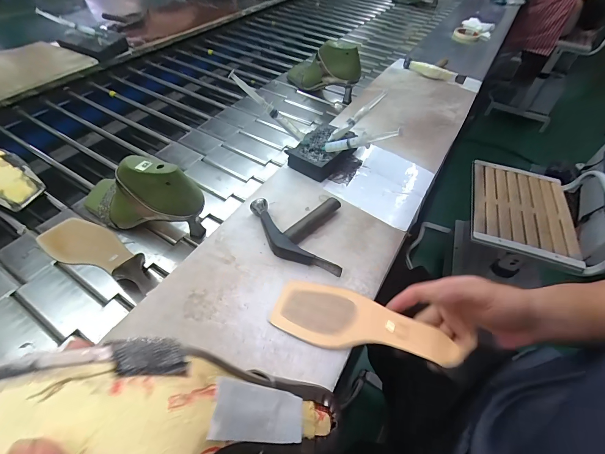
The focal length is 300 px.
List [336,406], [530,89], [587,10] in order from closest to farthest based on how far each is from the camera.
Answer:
[336,406]
[587,10]
[530,89]

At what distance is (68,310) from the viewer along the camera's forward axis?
1.378ft

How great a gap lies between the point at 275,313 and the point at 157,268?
0.224 metres

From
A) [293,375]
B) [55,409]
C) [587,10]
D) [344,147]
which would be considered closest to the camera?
[55,409]

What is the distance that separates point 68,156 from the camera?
34.86 inches

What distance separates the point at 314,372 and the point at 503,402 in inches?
8.59

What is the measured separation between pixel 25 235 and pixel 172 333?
0.357 meters

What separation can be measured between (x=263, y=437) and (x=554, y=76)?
264.0cm

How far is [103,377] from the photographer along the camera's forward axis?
0.149 meters

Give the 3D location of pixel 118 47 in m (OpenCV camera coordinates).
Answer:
(-0.534, -0.522, 0.862)

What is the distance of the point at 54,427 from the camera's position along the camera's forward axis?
135 millimetres

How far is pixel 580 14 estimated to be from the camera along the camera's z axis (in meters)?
1.662

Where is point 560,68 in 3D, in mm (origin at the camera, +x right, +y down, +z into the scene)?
(1650, -1012, 1904)

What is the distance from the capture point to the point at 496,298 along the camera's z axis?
0.313 m

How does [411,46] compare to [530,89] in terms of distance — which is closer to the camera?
[411,46]

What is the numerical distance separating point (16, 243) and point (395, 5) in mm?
1898

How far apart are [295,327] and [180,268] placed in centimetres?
17.8

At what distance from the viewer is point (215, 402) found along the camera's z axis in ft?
0.560

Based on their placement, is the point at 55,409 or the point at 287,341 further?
the point at 287,341

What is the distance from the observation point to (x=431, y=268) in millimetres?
1407

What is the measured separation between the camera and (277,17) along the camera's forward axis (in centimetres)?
129.0

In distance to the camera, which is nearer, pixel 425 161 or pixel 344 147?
pixel 344 147

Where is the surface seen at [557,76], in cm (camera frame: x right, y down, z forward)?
(165.8, -97.7, 193.5)
